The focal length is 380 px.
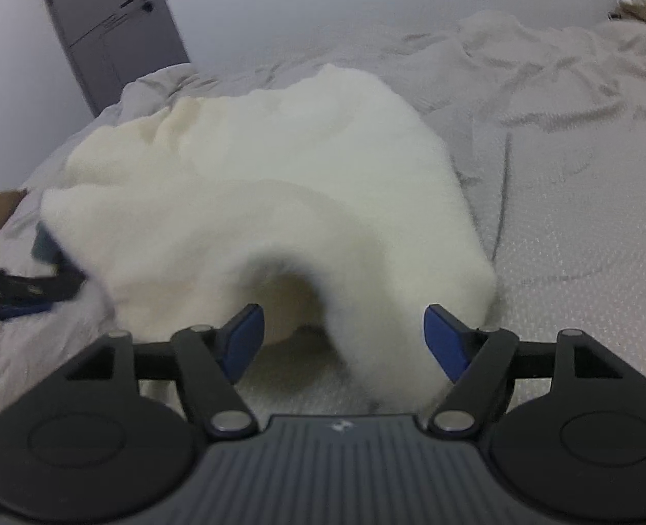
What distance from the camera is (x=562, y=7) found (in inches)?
30.89

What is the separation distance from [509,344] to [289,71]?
737 mm

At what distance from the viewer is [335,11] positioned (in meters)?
1.09

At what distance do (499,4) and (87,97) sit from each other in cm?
221.2

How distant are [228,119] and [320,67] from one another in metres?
0.26

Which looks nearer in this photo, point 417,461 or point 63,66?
point 417,461

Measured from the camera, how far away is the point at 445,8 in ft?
3.14

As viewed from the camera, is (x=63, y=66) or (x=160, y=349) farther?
(x=63, y=66)

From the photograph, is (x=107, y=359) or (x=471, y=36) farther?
(x=471, y=36)

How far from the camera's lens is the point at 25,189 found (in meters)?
0.76

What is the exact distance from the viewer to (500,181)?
0.31 metres

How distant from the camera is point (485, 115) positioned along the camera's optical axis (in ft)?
1.23

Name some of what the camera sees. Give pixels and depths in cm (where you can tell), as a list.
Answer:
- bed [594, 190]: 27.1 cm
- grey door [102, 1]: 131.9 cm
- cream fleece garment [256, 190]

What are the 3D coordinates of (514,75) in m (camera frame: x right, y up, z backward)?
(0.247, 0.238, -0.413)

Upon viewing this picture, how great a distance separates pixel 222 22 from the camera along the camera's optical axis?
1.26 metres

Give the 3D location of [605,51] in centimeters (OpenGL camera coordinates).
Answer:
(43.6, 31.4, -40.7)

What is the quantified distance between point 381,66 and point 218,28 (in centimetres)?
107.9

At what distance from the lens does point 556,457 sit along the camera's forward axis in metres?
0.04
